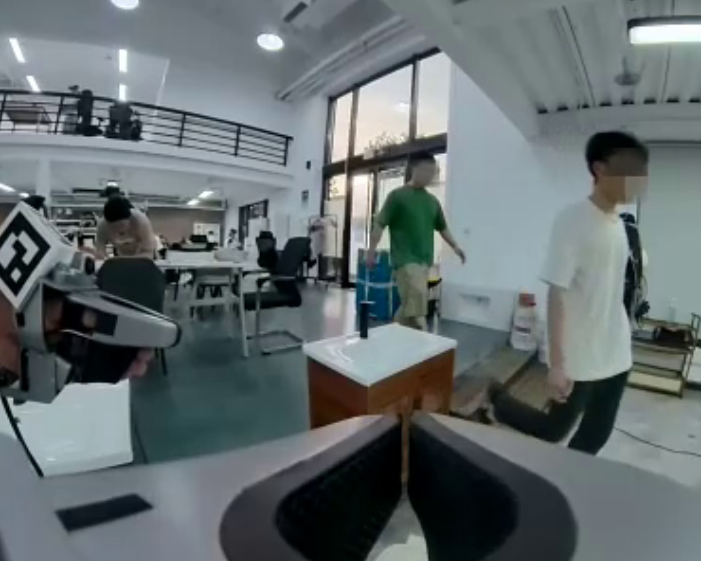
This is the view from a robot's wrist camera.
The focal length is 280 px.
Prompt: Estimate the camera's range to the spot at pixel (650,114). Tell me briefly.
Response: 1.68m.

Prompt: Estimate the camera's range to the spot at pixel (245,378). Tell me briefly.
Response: 1.94m.

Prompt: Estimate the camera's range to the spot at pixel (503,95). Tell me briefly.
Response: 2.10m.

